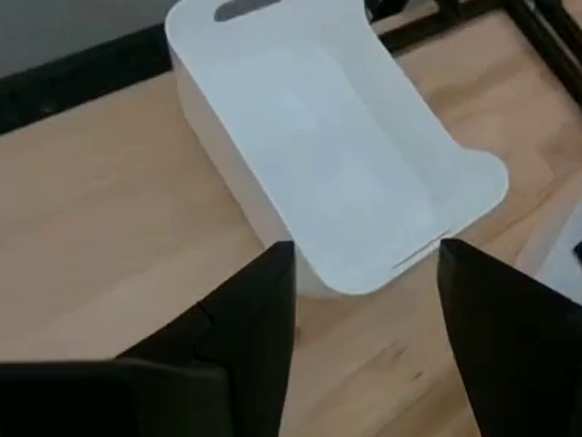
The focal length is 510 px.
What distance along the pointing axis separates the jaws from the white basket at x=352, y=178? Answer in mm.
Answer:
249 millimetres along the approach axis.
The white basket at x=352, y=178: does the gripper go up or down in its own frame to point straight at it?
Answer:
Move down.
